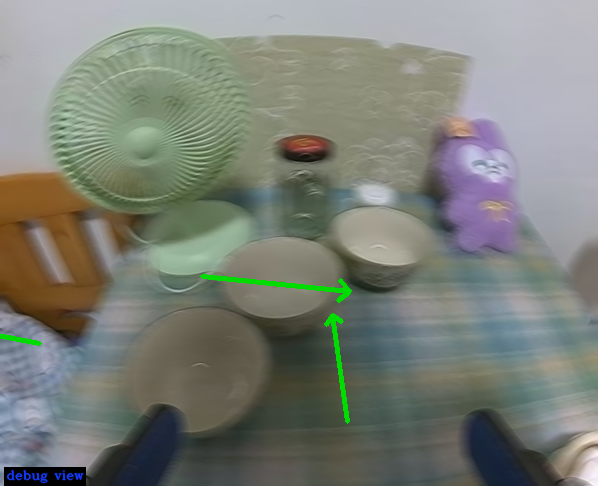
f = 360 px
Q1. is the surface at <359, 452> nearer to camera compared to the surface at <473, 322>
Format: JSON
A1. {"estimate": true}

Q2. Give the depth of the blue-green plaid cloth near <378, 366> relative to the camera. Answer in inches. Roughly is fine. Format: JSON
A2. {"estimate_in": 14}

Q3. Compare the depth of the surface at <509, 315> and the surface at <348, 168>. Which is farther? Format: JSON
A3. {"estimate": "surface at <348, 168>"}

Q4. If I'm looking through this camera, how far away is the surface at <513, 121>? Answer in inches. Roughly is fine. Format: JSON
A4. {"estimate_in": 21}

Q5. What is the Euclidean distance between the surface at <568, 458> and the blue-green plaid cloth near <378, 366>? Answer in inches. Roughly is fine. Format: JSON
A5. {"estimate_in": 9}

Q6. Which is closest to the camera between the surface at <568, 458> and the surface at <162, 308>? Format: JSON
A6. {"estimate": "surface at <568, 458>"}

